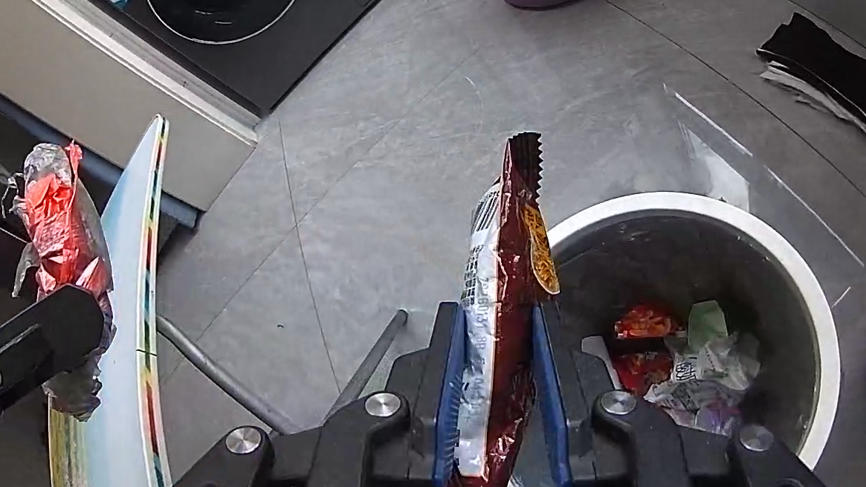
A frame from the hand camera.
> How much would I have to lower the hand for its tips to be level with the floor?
The tips are 43.3 cm up.
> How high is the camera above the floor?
The camera is at 54.7 cm.
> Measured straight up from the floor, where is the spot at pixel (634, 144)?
Its height is 0.0 cm.
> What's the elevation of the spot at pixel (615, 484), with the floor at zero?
Its height is 46.7 cm.
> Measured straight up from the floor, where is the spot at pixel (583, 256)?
It's 24.5 cm up.
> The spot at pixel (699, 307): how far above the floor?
It's 13.7 cm up.
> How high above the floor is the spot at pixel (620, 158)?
Its height is 0.0 cm.
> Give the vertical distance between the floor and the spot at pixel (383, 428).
It's 48.5 cm up.
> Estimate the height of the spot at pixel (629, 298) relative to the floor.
Its height is 16.7 cm.
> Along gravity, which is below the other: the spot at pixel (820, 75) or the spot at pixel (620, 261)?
The spot at pixel (820, 75) is lower.
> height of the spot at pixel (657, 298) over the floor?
Its height is 15.5 cm.
